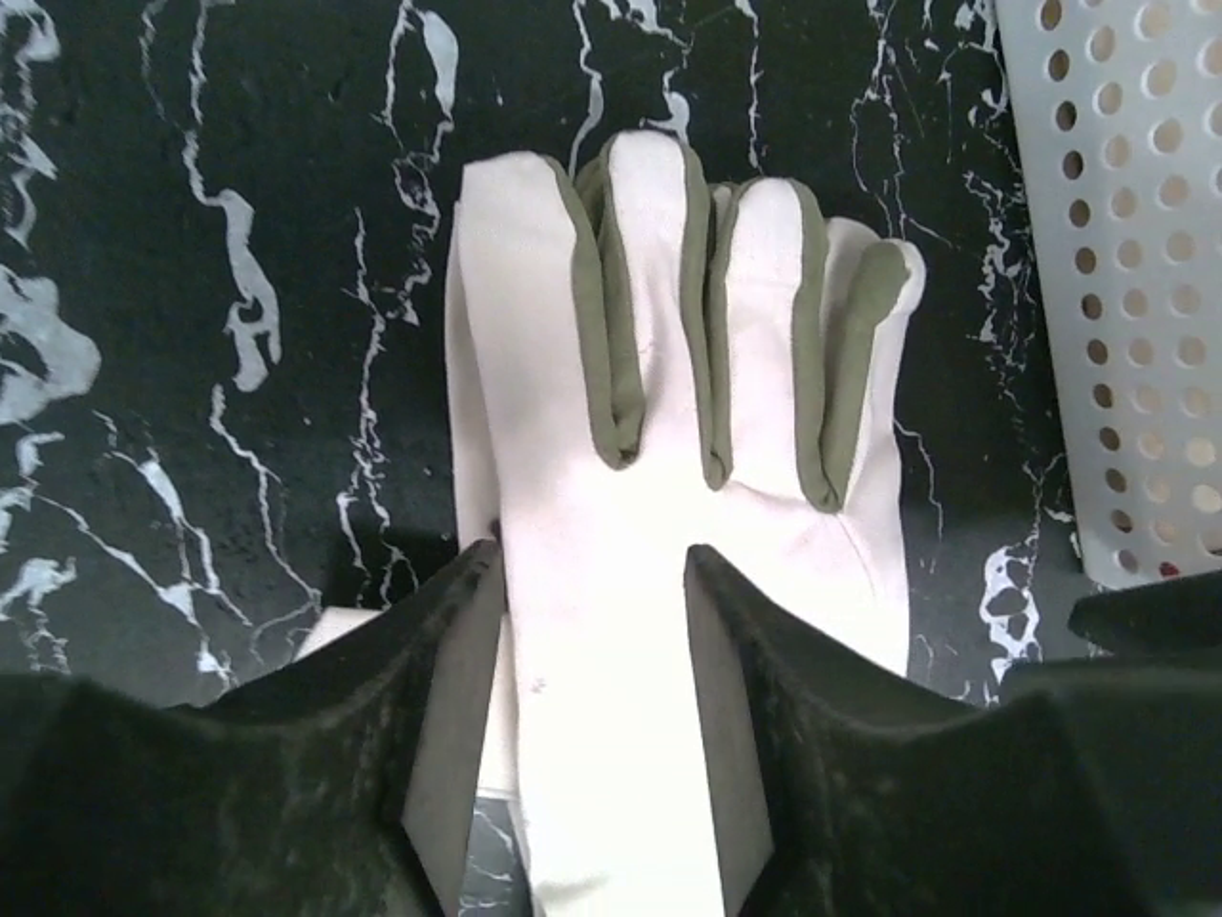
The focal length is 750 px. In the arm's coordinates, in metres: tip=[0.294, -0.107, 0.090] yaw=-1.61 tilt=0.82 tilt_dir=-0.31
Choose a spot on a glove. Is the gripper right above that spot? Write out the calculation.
Glove: at (673, 362)
Spot straight below the gripper: (542, 519)
Gap right in the image: about 0.036 m
Gap up in the image: about 0.041 m
Image right, in the arm's axes = (cos(yaw), sin(yaw)) = (cos(-1.61), sin(-1.61)) = (-0.039, -0.999)
Image up, in the arm's axes = (-sin(yaw), cos(yaw)) = (0.999, -0.039)
Move = gap right * image right + gap up * image up = 0.036 * (-0.039, -0.999) + 0.041 * (0.999, -0.039) = (0.040, -0.038) m
Goal = tip + move = (0.294, -0.107) + (0.040, -0.038) = (0.334, -0.145) m
Distance to move = sqrt(0.040^2 + (-0.038)^2) = 0.055 m
Lined up (within 0.02 m)? 0.055 >= 0.02, so no
